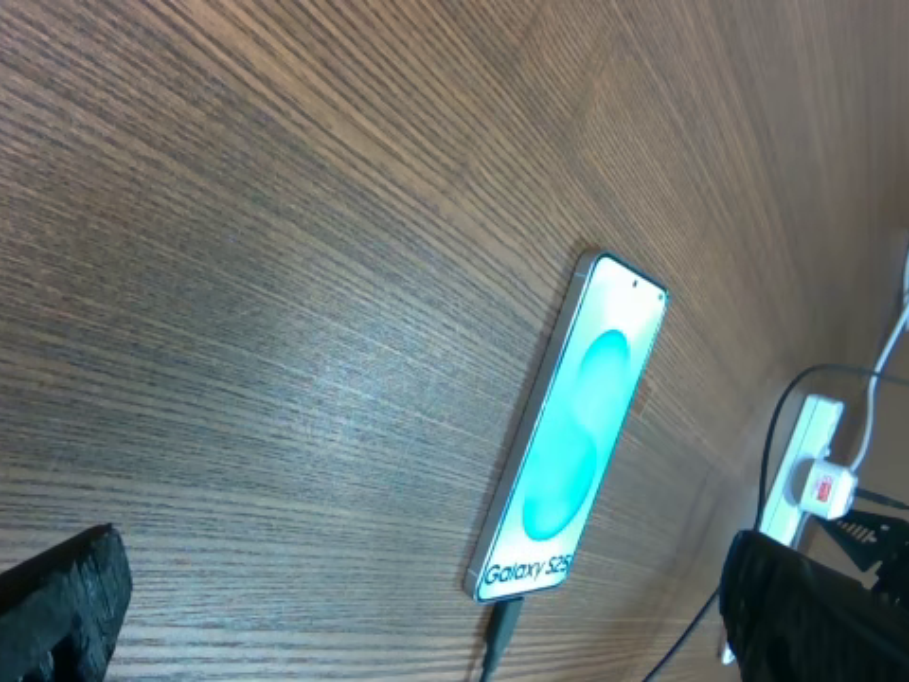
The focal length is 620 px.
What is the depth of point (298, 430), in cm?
16.3
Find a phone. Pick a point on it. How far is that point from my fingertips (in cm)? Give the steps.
Where the fingertips would meet: pixel (428, 560), depth ≈ 9.5 cm
Phone: pixel (612, 313), depth ≈ 24.8 cm
Forward = object depth − fingertip depth = 24.8 − 9.5 = 15.3 cm
Right of the fingertips ≈ 7.3 cm
Down from the fingertips ≈ -4.6 cm
Distance = √(forward² + right² + down²) = √(15.3² + 7.3² + (-4.6)²) = 17.6 cm
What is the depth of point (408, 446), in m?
0.196
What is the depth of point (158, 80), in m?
0.116
